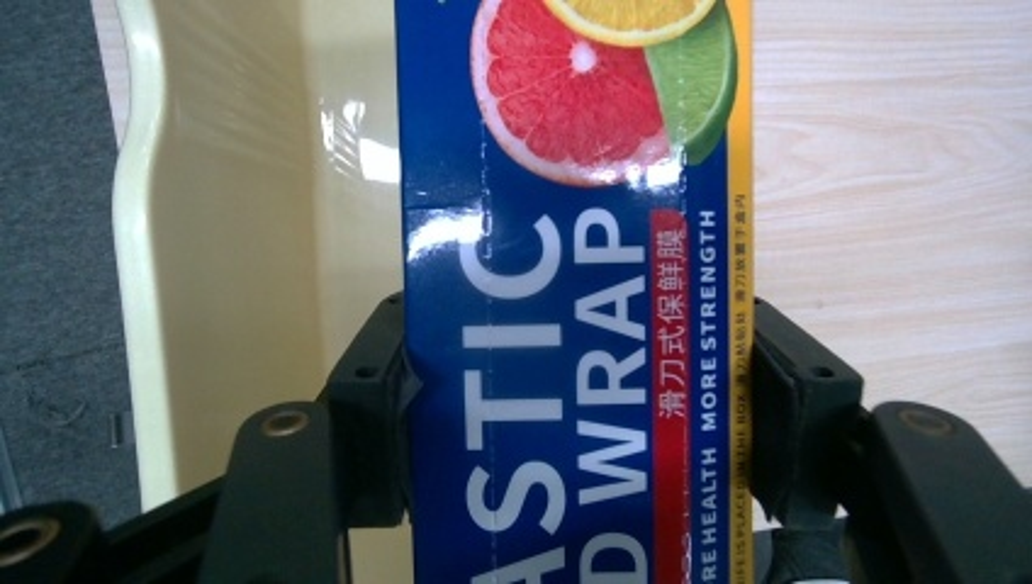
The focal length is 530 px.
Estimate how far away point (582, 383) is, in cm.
7.9
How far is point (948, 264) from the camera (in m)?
0.352
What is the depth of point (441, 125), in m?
0.078
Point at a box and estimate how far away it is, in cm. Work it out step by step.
Pixel: (575, 108)
Edge pixels: (407, 292), (750, 292)
Apparent span = 750 - 407 = 343 px
Real span ≈ 5.1 cm
Depth = focal length × real span / apparent span = 530 × 5.1 / 343 = 7.9 cm
